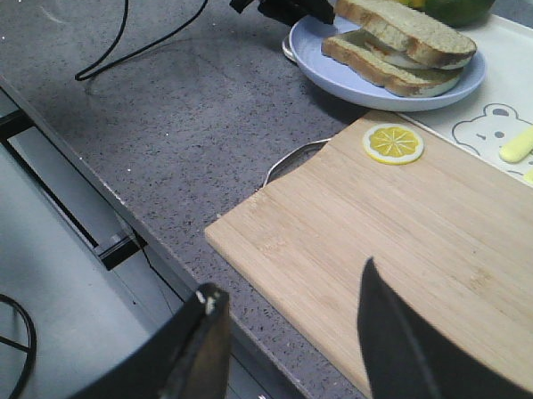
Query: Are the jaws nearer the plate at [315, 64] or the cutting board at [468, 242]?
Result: the cutting board
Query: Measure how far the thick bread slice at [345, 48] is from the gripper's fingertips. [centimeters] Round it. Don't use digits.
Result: forty-four centimetres
